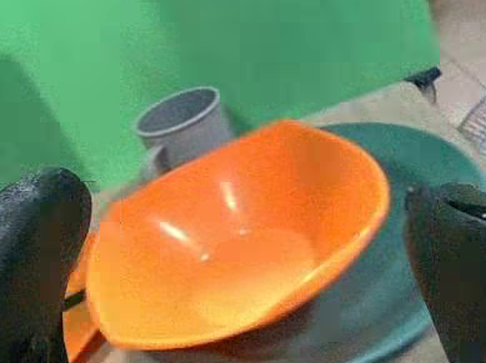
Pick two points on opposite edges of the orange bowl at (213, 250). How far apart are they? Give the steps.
True size ≈ 18.1 cm
Edges: (90, 310), (380, 169)
Apparent size = √((380 - 90)² + (310 - 169)²) = 322 px
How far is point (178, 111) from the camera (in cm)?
48.4
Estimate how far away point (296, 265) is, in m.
0.32
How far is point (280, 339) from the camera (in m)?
0.27
